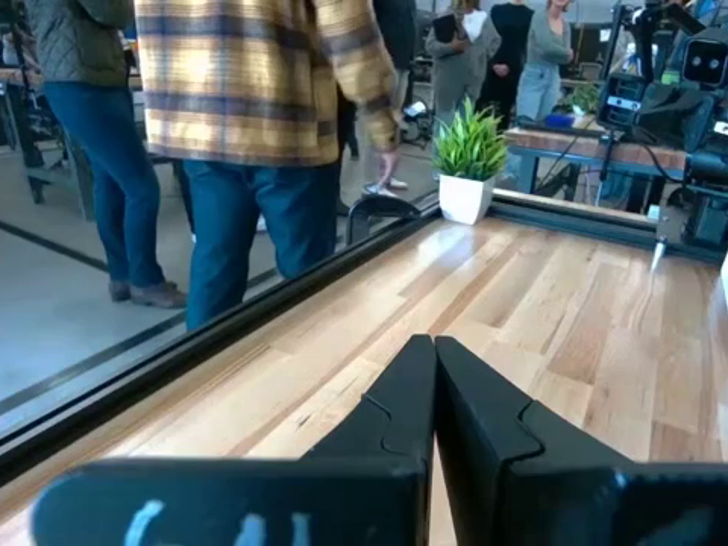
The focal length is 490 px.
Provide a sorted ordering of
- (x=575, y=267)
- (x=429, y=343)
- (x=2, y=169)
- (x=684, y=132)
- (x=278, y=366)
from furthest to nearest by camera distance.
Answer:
1. (x=2, y=169)
2. (x=575, y=267)
3. (x=684, y=132)
4. (x=278, y=366)
5. (x=429, y=343)

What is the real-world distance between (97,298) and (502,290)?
230.7cm

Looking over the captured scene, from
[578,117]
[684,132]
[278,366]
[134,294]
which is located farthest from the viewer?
[134,294]

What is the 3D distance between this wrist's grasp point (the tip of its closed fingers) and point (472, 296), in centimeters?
42.4

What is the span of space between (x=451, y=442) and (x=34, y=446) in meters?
0.32

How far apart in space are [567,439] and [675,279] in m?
0.63

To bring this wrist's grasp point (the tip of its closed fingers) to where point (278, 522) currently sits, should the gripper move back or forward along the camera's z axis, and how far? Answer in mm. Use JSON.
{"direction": "back", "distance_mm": 73}

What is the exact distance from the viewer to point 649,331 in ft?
1.52

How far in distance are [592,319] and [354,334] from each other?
243 mm

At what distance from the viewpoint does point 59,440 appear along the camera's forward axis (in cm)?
31.5

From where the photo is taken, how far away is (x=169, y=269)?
2.52 metres

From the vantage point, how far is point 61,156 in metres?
3.80

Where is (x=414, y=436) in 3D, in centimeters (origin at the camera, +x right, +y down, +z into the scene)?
(0.7, 2.1, 6.2)

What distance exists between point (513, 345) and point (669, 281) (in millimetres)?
282

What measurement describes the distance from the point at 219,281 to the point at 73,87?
109.9 cm

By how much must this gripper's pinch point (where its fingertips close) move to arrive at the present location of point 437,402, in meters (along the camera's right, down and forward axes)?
(-0.004, 0.002, -0.024)

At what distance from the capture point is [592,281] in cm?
56.9

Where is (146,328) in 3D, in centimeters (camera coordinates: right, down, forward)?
(-92.3, 23.7, 214.2)

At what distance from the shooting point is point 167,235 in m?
2.95

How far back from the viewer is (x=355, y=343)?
43.0 cm

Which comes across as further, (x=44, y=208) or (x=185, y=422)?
(x=44, y=208)

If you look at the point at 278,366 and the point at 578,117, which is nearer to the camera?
the point at 278,366

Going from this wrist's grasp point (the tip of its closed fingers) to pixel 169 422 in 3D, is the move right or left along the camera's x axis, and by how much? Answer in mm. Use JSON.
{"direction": "left", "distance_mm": 148}

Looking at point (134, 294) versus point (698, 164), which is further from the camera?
point (134, 294)

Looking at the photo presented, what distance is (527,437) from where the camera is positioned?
0.06m

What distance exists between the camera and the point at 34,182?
3.85 metres

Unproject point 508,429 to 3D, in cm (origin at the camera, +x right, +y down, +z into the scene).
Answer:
(1.9, 2.1, 6.4)
